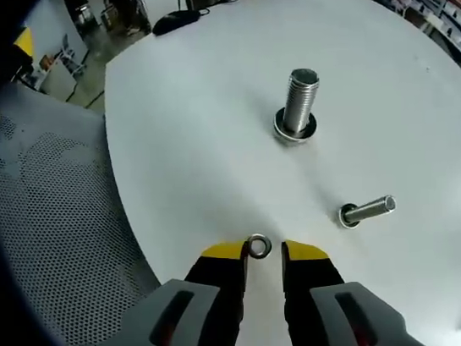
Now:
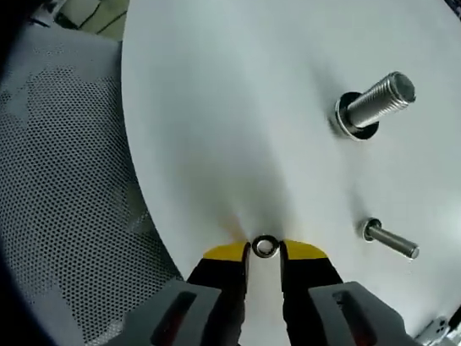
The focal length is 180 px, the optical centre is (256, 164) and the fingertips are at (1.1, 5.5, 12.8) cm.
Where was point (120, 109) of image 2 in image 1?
[110, 172]
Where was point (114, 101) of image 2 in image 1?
[104, 169]
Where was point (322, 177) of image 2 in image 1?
[280, 181]
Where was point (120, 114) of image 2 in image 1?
[109, 175]
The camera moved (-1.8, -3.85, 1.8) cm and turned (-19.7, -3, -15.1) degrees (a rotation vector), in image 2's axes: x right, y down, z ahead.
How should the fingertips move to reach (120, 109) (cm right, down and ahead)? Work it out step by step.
Same point in image 1: (110, 172)
Lens distortion: too large to triangulate
Estimated depth: about 13.9 cm
Right of the camera: about -14.0 cm
Down from the camera: about -5.6 cm
From the fingertips = (right, down, depth) - fingertips = (-14.0, -5.6, 13.9) - (1.1, 5.5, 12.8) = (-15.1, -11.1, 1.1) cm
If I closed now, would that point be between the fingertips? no
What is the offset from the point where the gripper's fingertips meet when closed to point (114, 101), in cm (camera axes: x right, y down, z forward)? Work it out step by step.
Same point in image 1: (104, 169)
Lens distortion: too large to triangulate
Estimated depth: about 13.7 cm
Right of the camera: about -15.1 cm
Down from the camera: about -6.7 cm
From the fingertips = (right, down, depth) - fingertips = (-15.1, -6.7, 13.7) - (1.1, 5.5, 12.8) = (-16.2, -12.2, 0.9) cm
If I closed now, would that point be between the fingertips? no
